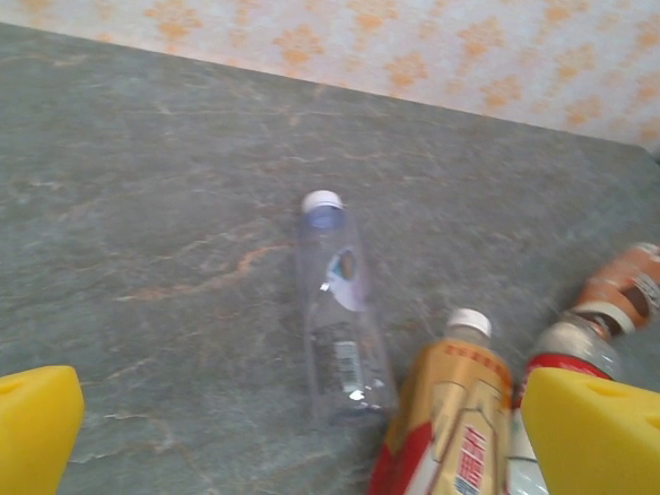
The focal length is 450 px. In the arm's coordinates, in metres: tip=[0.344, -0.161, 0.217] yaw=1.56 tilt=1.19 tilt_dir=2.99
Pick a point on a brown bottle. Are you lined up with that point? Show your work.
Brown bottle: pixel (622, 297)
Spot straight below the gripper: below the image
Error right in the image: about 0.340 m
Error up in the image: about 0.169 m
Image right, in the arm's axes = (cos(yaw), sin(yaw)) = (cos(1.56), sin(1.56)) = (0.011, 1.000)
Image up, in the arm's axes = (-sin(yaw), cos(yaw)) = (-1.000, 0.011)
Move = error right * image right + error up * image up = 0.340 * (0.011, 1.000) + 0.169 * (-1.000, 0.011) = (-0.165, 0.342) m
Goal = tip + move = (0.344, -0.161) + (-0.165, 0.342) = (0.179, 0.181) m
Distance to move = sqrt((-0.165)^2 + 0.342^2) = 0.380 m
Lined up (within 0.02 m)? 0.380 >= 0.02, so no
